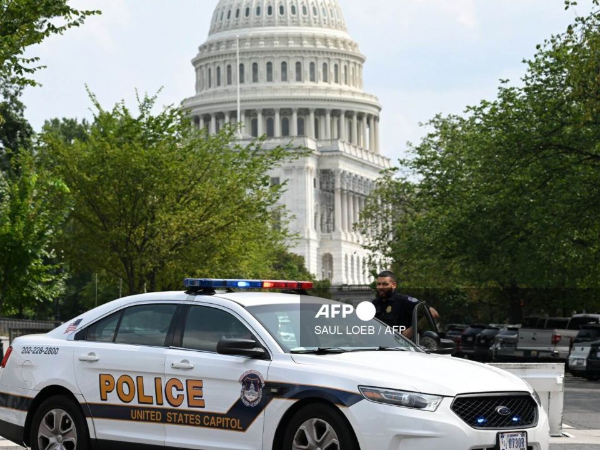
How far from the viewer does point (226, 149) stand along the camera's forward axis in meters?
46.1

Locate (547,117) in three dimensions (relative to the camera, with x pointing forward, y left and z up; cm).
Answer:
(3540, -653, 285)

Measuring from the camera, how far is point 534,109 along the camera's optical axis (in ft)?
121

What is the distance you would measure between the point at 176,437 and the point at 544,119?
26.7m

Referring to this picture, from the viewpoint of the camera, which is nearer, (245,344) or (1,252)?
(245,344)

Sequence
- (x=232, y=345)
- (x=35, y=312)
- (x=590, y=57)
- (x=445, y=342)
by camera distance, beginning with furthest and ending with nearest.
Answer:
(x=35, y=312) → (x=590, y=57) → (x=445, y=342) → (x=232, y=345)

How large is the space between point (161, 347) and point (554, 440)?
18.9 ft

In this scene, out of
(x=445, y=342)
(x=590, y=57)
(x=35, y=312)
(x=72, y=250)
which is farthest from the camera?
(x=35, y=312)

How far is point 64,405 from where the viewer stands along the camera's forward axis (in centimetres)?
1116

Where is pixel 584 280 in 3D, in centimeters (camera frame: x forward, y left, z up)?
(4742, -1006, -198)

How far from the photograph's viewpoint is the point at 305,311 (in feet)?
34.7

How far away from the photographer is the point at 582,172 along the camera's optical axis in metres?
34.4

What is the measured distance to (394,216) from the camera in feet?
220

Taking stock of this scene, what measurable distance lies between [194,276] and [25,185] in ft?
34.5

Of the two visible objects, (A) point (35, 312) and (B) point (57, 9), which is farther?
(A) point (35, 312)

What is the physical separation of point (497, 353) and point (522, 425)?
3290 cm

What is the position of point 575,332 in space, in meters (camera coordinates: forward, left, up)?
(39.42, -8.09, -3.17)

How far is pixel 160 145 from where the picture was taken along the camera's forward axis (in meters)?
39.9

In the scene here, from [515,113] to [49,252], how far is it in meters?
14.6

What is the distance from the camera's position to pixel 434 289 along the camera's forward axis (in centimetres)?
6407

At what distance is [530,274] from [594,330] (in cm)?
537

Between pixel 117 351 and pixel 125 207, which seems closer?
pixel 117 351

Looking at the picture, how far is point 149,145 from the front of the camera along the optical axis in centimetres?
4094
